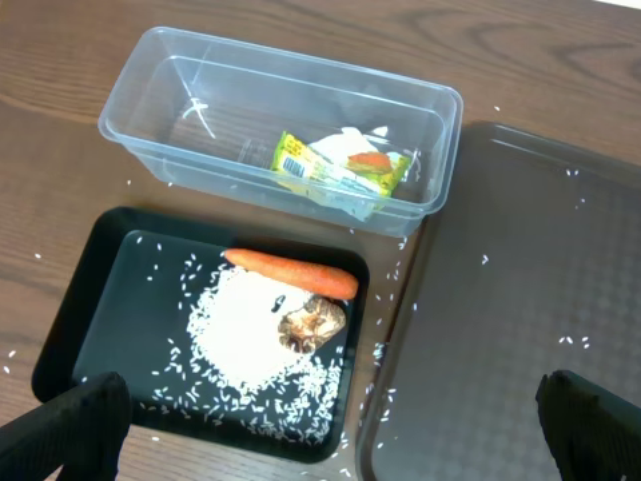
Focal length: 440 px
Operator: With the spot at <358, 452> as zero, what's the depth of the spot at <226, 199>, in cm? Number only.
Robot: 8.9
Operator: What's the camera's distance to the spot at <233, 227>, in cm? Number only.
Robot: 46.0
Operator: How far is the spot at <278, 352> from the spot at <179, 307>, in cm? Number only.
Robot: 10.8
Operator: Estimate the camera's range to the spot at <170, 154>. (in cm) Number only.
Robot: 38.8
